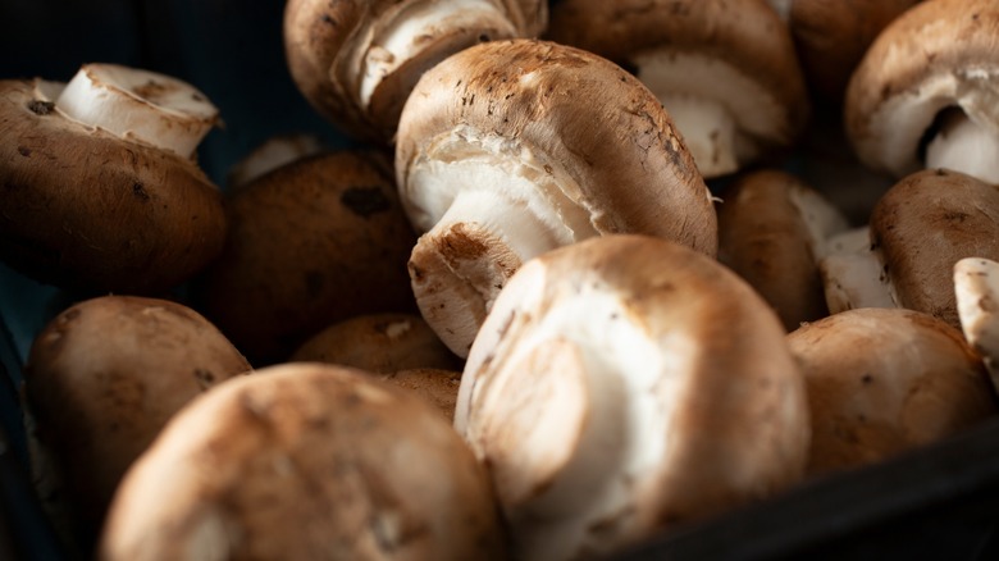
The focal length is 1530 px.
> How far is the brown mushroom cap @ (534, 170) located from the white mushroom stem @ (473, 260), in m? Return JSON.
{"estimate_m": 0.020}
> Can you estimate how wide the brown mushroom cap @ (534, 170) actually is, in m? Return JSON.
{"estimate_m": 0.040}
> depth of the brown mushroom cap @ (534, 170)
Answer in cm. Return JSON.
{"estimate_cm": 22.0}
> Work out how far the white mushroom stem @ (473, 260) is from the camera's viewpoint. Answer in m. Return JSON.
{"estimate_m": 0.232}
